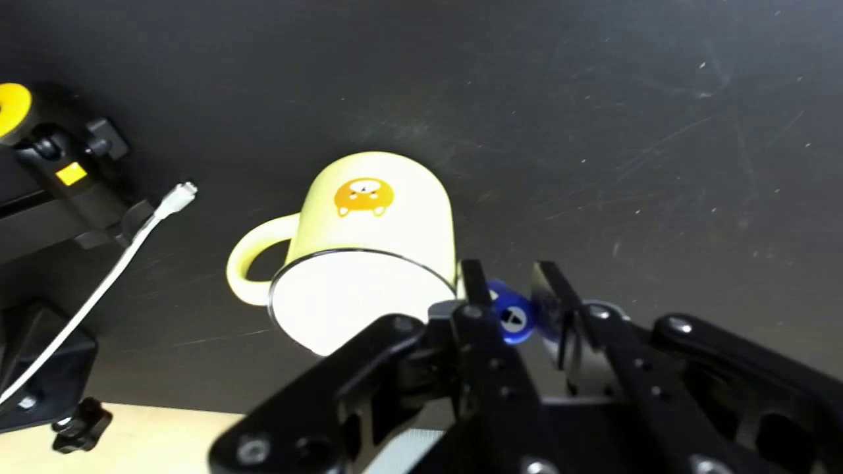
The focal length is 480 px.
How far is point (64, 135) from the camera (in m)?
0.243
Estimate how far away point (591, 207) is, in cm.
29.9
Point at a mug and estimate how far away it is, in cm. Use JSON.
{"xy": [370, 264], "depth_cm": 20.7}
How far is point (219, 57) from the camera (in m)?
0.237
